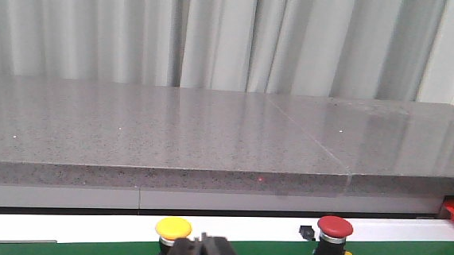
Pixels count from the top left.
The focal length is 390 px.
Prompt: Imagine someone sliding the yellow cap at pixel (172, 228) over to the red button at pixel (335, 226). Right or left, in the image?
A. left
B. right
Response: B

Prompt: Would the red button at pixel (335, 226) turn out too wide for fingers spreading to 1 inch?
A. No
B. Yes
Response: B

